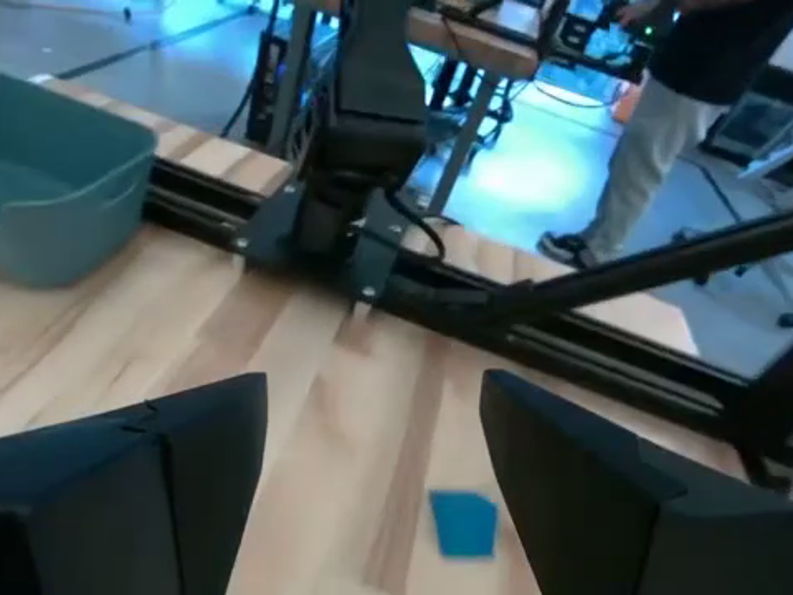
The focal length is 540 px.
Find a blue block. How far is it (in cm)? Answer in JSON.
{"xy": [463, 511], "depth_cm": 31.0}
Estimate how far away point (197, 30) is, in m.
3.579
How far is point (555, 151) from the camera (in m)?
3.493
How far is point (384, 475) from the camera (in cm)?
31.7
